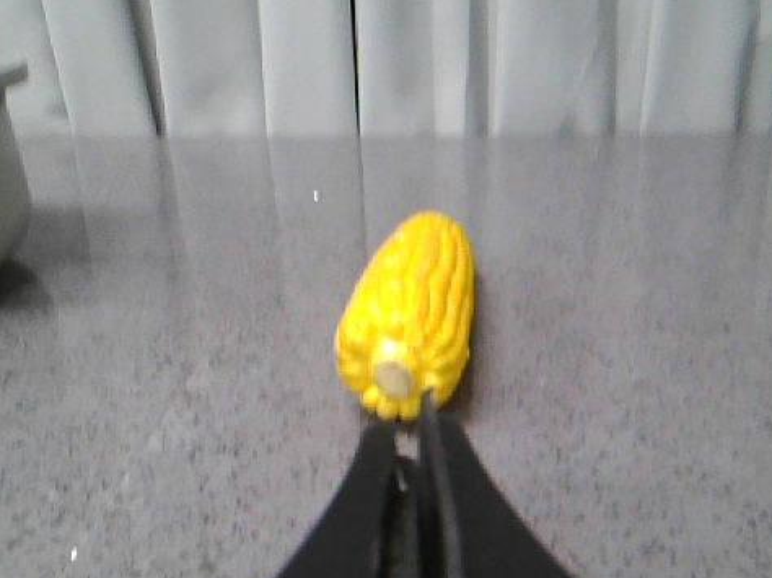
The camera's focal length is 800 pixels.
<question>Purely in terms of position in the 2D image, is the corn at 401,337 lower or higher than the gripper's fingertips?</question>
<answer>Higher</answer>
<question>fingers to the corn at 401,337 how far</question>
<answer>Roughly 17.0 cm</answer>
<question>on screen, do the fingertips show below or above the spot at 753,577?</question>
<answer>Above</answer>
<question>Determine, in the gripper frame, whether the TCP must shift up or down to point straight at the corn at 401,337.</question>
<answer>Down</answer>
